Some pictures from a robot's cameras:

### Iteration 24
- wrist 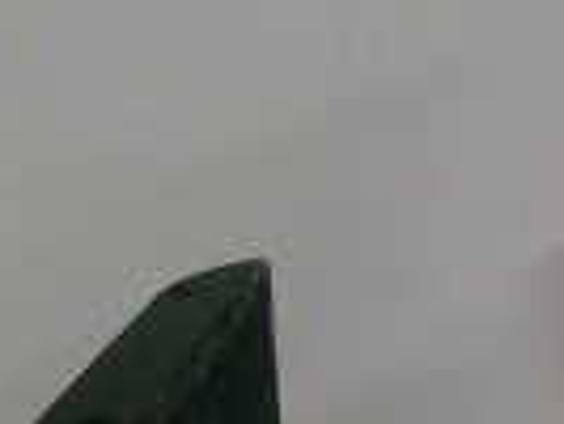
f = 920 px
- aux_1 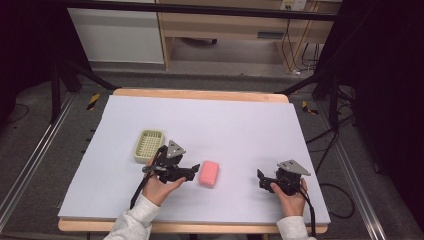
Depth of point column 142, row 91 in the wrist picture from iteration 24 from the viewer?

0.238 meters


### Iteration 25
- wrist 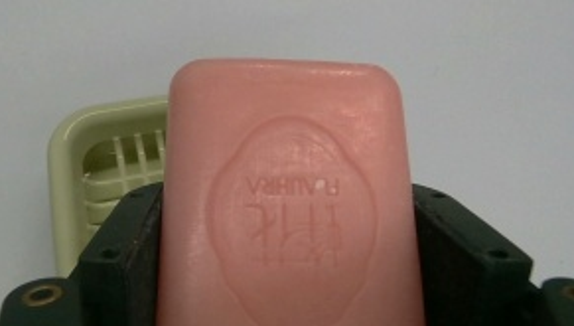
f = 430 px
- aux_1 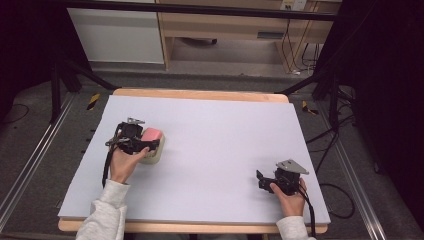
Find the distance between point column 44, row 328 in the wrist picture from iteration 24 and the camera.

0.202 meters


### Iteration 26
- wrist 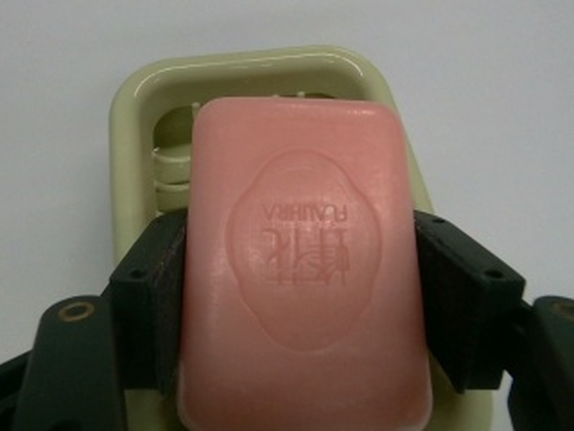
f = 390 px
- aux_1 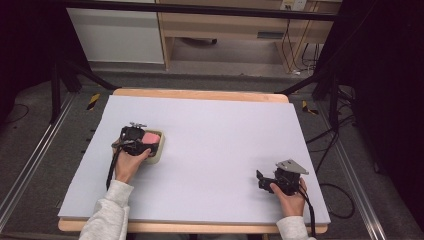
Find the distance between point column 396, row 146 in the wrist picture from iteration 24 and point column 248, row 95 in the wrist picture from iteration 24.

0.040 meters

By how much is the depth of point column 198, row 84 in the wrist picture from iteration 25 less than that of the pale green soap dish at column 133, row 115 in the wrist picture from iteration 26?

0.030 meters

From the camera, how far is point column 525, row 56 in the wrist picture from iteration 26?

0.179 meters

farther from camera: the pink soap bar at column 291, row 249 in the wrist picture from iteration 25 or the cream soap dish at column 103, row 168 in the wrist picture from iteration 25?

The cream soap dish

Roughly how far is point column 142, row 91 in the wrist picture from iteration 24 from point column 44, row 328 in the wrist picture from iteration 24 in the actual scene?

0.066 meters

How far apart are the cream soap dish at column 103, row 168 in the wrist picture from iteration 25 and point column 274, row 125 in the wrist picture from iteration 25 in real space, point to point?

0.117 meters

